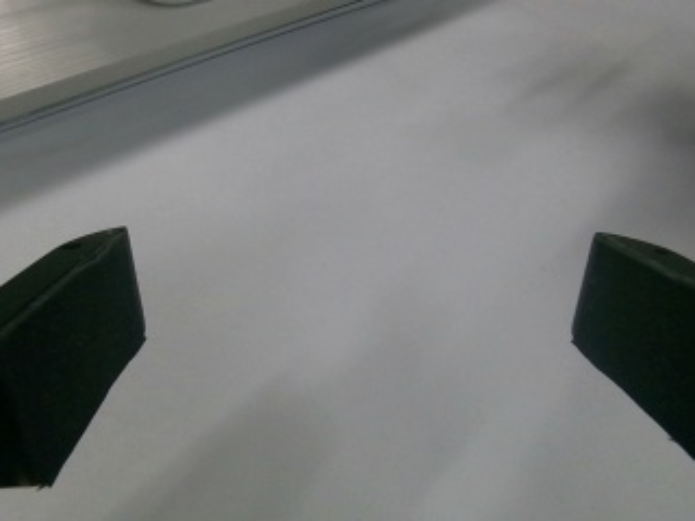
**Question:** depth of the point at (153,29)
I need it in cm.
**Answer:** 23.4 cm from the camera.

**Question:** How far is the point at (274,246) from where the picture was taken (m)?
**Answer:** About 0.179 m from the camera.

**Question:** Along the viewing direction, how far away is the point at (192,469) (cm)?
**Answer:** Somewhere near 12.6 cm.

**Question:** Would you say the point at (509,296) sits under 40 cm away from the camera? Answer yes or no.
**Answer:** yes

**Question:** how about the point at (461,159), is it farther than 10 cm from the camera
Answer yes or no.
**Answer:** yes

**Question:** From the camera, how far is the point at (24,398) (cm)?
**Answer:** It's 6.1 cm away.

